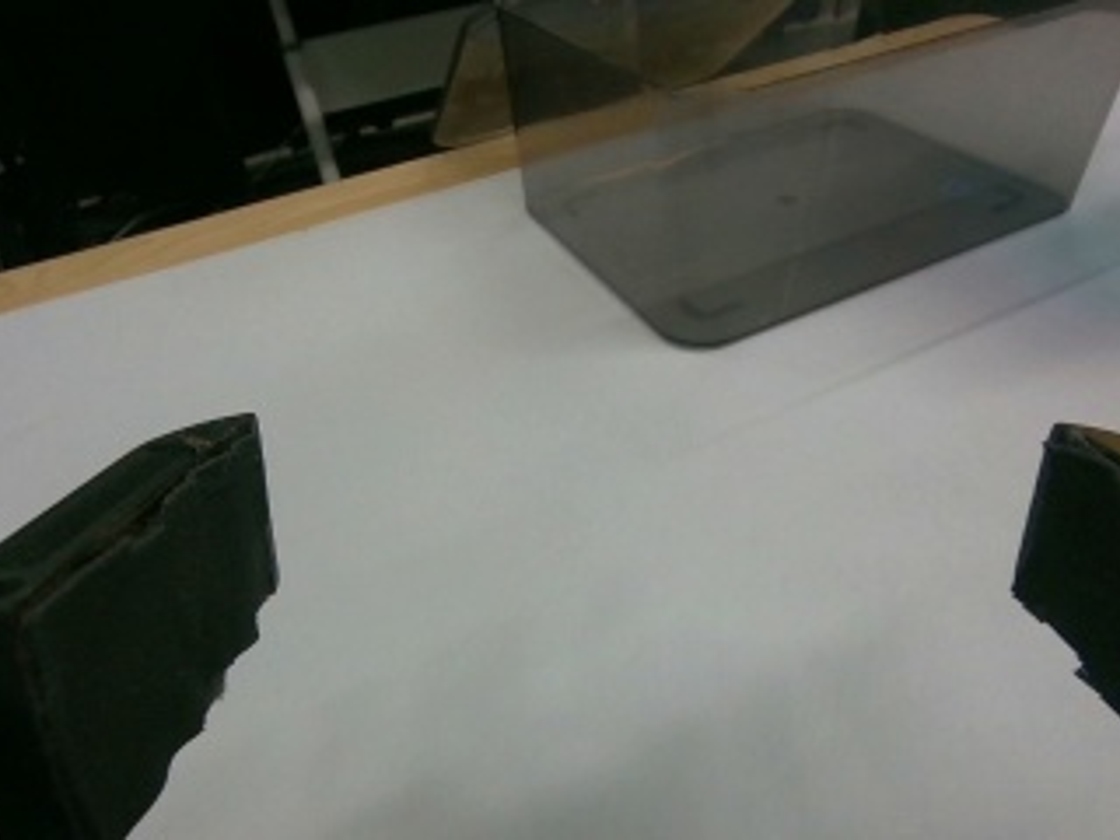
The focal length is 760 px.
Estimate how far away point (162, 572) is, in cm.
6.7
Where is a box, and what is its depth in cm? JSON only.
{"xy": [782, 148], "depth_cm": 25.3}
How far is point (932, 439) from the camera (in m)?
0.255
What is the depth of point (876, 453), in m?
0.251
